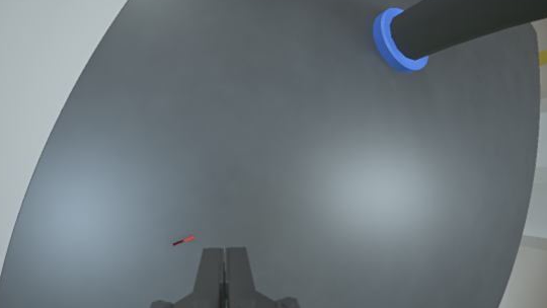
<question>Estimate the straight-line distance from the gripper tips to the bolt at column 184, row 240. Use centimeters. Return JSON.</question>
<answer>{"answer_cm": 15.1}</answer>
